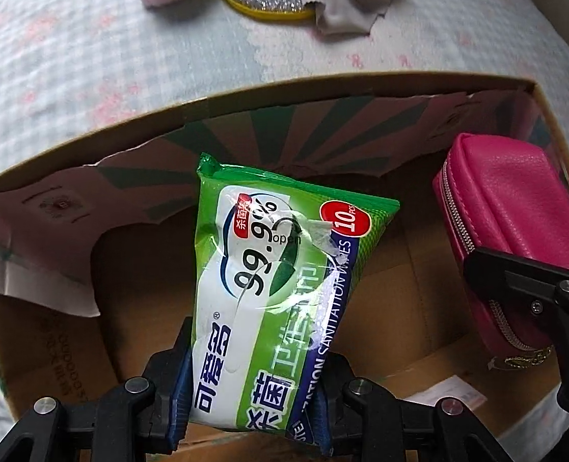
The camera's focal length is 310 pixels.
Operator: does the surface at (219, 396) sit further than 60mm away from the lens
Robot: Yes
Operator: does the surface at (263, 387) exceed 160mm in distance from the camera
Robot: No
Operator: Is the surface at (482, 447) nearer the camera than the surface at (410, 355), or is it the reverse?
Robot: surface at (482, 447)
